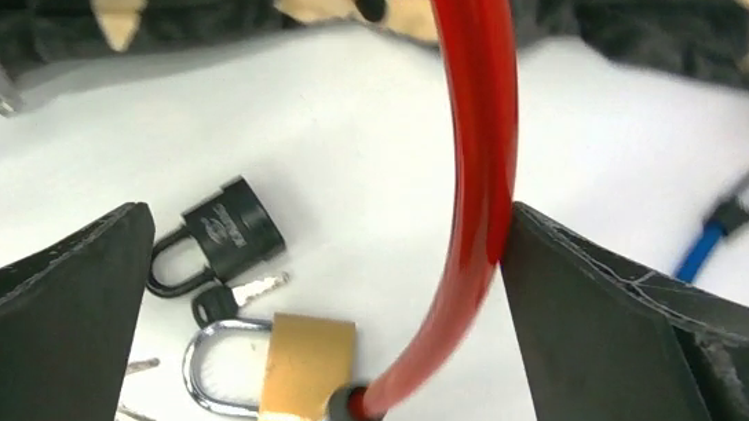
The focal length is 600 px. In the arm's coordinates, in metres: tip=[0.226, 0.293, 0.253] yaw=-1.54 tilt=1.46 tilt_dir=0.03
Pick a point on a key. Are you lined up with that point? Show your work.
Key: at (218, 303)
Spot straight below the gripper: (308, 389)
Gap right in the image ≈ -0.057 m
Gap up in the image ≈ 0.053 m
Image right, in the arm's axes = (cos(yaw), sin(yaw)) = (cos(-1.54), sin(-1.54)) = (0.031, -1.000)
Image up, in the arm's axes = (-sin(yaw), cos(yaw)) = (1.000, 0.031)
Move = gap right × image right + gap up × image up = -0.057 × (0.031, -1.000) + 0.053 × (1.000, 0.031) = (0.051, 0.059) m
Target = tip + move = (0.226, 0.293) + (0.051, 0.059) = (0.277, 0.352) m
Distance to move = √(0.051² + 0.059²) = 0.078 m
Lined up (within 0.02 m)? 0.078 ≥ 0.02, so no
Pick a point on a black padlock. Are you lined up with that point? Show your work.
Black padlock: at (229, 227)
Spot straight below the gripper: (308, 389)
Gap right in the image ≈ -0.052 m
Gap up in the image ≈ 0.095 m
Image right, in the arm's axes = (cos(yaw), sin(yaw)) = (cos(-1.54), sin(-1.54)) = (0.031, -1.000)
Image up, in the arm's axes = (-sin(yaw), cos(yaw)) = (1.000, 0.031)
Move = gap right × image right + gap up × image up = -0.052 × (0.031, -1.000) + 0.095 × (1.000, 0.031) = (0.093, 0.055) m
Target = tip + move = (0.226, 0.293) + (0.093, 0.055) = (0.319, 0.348) m
Distance to move = √(0.093² + 0.055²) = 0.108 m
Lined up (within 0.02 m)? 0.108 ≥ 0.02, so no
